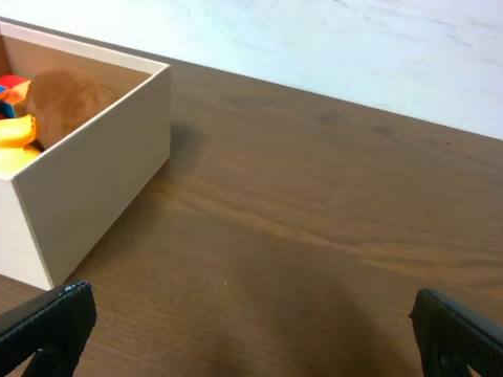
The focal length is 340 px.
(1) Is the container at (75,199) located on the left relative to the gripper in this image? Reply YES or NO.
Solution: YES
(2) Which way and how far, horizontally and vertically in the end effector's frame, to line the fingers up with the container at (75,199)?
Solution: 11.9 centimetres to the left, 3.2 centimetres down
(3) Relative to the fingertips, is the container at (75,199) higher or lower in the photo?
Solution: higher
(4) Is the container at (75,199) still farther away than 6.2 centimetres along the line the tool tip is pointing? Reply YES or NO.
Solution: YES
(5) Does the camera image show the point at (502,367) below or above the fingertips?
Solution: below
